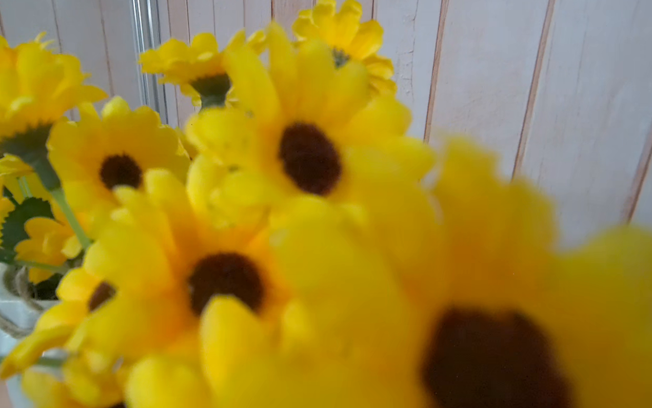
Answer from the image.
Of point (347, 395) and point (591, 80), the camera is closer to point (347, 395).
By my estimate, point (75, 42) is 509 mm from the camera.
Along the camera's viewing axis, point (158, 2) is 569 mm out.
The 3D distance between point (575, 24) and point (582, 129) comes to 65 mm.
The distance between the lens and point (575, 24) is 275 mm.
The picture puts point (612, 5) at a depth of 263 mm.
